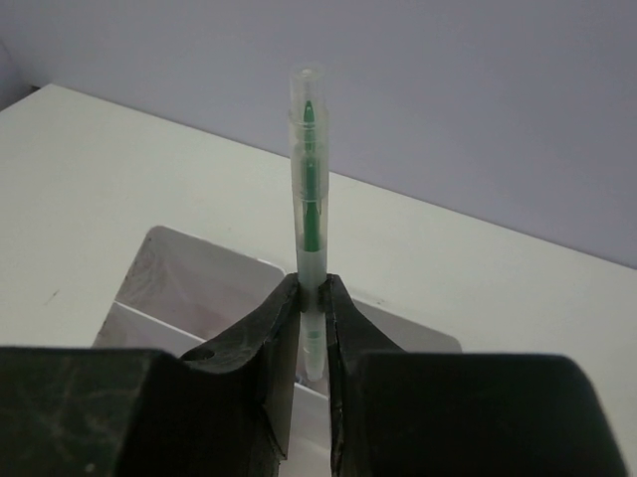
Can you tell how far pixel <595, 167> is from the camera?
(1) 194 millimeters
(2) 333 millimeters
2
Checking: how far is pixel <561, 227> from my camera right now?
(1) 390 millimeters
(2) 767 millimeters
1
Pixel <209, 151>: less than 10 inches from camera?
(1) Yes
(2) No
2
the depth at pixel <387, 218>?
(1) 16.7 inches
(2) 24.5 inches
1
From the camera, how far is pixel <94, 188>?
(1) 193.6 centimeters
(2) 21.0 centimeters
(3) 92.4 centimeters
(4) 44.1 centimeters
4
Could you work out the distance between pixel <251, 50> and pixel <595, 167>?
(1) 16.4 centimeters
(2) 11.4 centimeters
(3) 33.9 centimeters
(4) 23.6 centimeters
3
